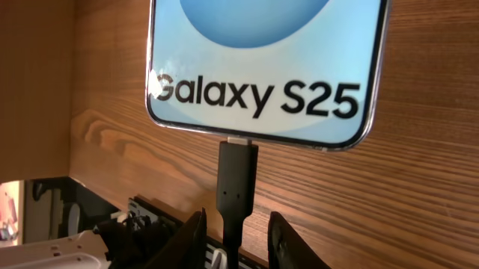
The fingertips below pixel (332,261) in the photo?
No.

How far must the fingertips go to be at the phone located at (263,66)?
About 0.061 m from the phone located at (263,66).

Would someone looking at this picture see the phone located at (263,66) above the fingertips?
Yes.

